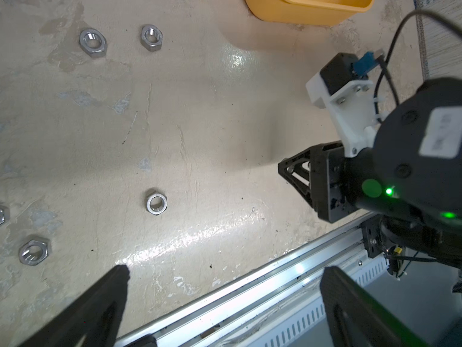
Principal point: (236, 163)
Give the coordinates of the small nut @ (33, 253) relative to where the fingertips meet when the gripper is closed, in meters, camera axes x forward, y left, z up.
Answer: [0.102, 0.191, -0.034]
